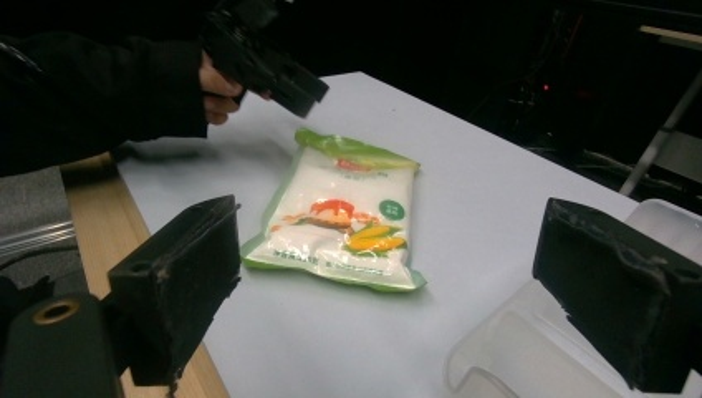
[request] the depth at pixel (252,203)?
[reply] About 0.377 m from the camera.
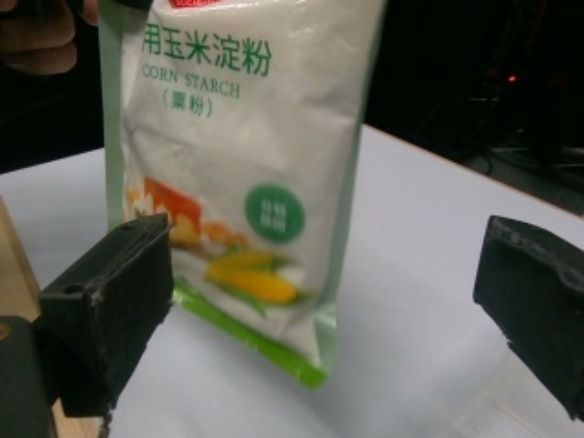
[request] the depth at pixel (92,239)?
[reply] About 0.412 m from the camera.
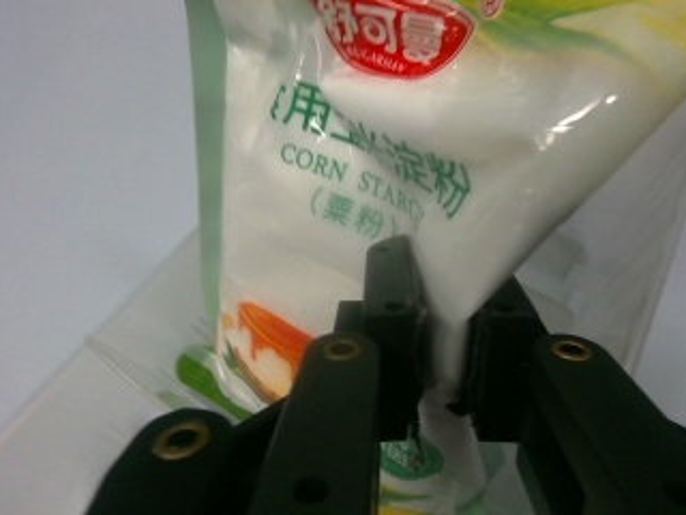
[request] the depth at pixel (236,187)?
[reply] About 0.115 m from the camera.
